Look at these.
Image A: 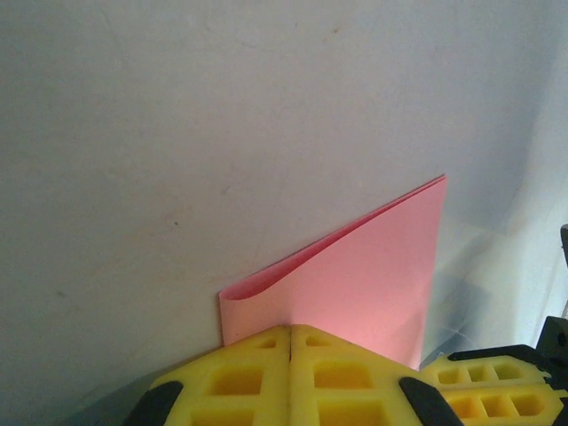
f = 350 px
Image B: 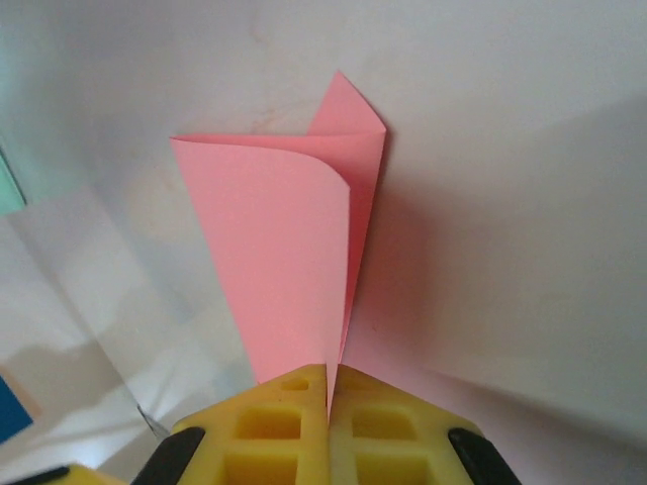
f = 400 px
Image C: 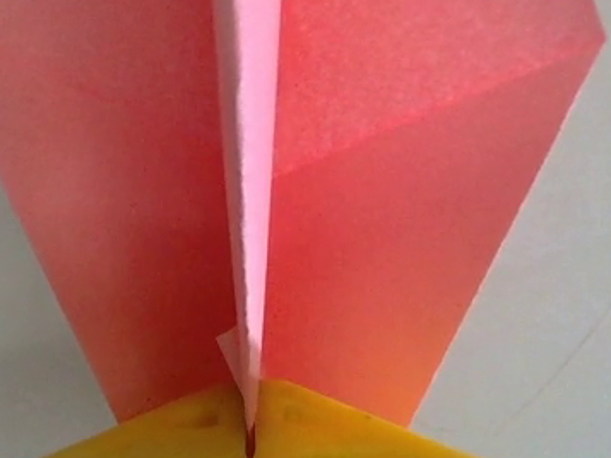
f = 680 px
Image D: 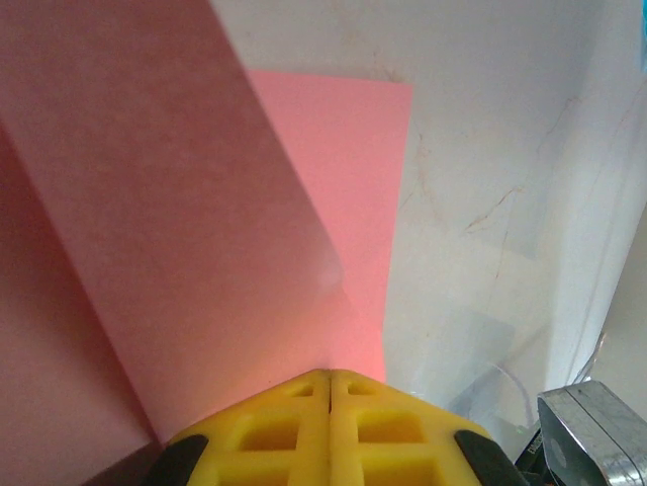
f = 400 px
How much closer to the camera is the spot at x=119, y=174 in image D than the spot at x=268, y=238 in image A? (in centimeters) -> 2.9cm
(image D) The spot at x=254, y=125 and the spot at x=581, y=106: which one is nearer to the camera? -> the spot at x=254, y=125
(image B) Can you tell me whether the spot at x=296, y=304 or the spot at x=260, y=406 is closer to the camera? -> the spot at x=260, y=406
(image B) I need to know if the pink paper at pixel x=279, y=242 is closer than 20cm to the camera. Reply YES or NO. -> YES
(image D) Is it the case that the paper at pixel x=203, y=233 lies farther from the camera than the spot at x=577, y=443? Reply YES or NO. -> NO
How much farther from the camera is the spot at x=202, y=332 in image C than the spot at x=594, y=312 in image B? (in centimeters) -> 5.2cm
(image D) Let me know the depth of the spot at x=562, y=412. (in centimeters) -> 13.6cm
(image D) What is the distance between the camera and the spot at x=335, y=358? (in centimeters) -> 9.3cm
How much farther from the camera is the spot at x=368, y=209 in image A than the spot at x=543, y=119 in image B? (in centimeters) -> 4.8cm
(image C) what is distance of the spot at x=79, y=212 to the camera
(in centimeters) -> 10.3cm
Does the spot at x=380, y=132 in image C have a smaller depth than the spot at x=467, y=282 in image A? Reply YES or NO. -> YES
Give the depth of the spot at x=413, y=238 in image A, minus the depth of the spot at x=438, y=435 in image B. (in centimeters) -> 6.2cm
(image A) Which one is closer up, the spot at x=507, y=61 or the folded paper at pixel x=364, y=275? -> the folded paper at pixel x=364, y=275
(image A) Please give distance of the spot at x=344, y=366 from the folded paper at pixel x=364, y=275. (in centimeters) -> 4.2cm
